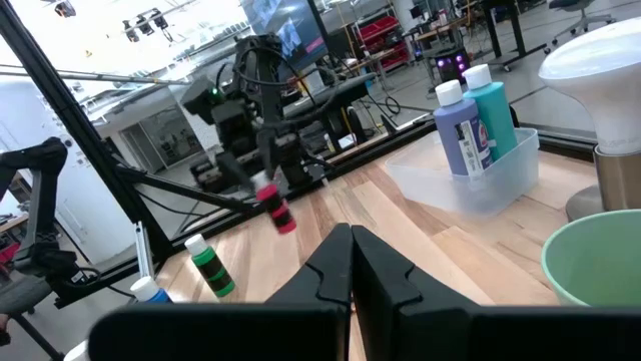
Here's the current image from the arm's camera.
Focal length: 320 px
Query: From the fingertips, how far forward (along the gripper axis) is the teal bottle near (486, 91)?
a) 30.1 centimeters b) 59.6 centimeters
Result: a
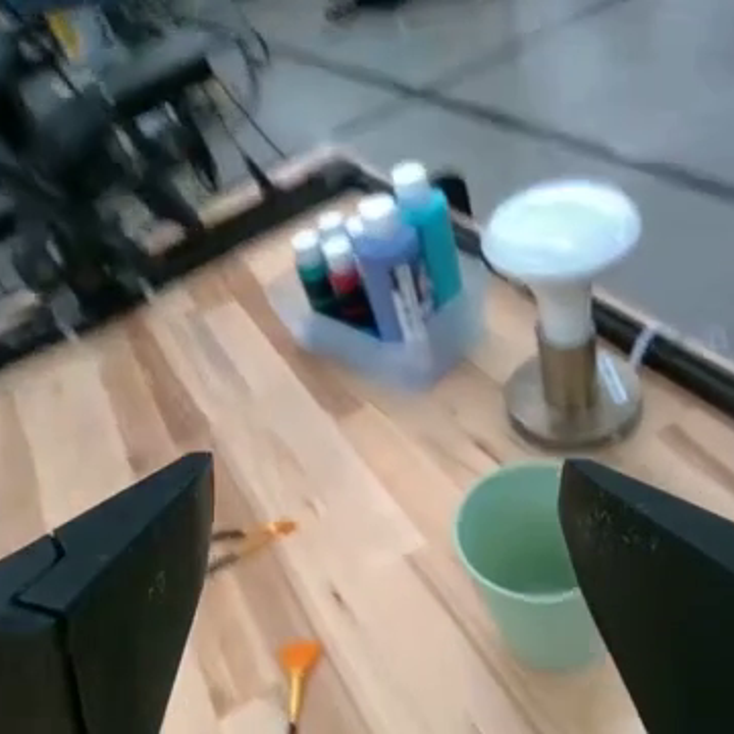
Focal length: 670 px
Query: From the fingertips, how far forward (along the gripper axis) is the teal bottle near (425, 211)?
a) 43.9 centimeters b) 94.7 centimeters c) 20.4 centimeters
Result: a
